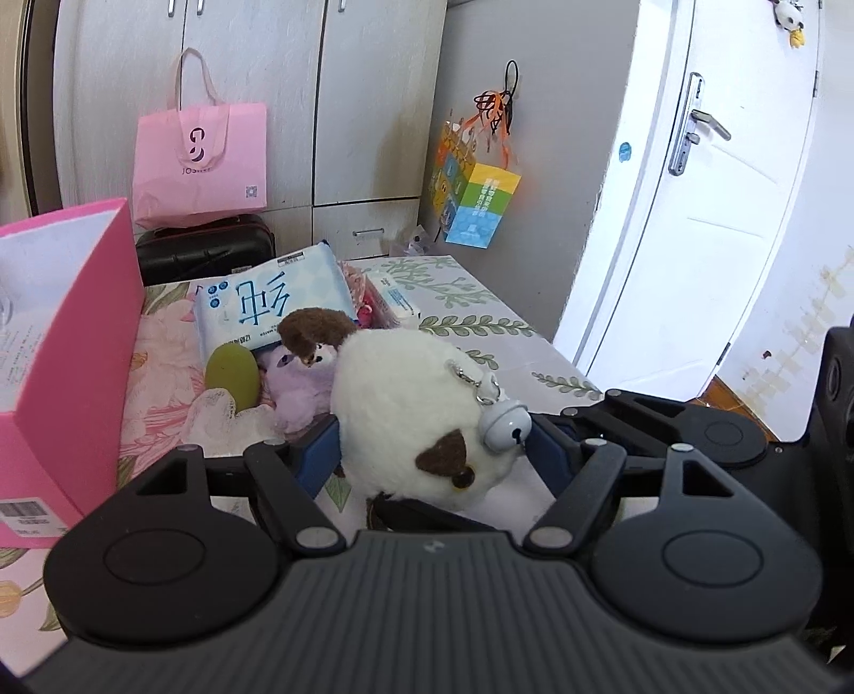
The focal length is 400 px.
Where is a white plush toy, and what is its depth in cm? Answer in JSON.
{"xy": [431, 430], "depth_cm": 13.6}
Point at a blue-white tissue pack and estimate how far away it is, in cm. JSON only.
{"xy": [241, 307], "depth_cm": 27.3}
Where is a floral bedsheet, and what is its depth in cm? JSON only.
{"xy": [460, 312], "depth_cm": 40.3}
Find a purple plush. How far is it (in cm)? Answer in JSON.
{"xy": [300, 388], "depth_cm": 23.2}
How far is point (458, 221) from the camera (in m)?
0.81
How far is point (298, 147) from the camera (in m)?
0.91
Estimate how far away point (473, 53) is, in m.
0.86
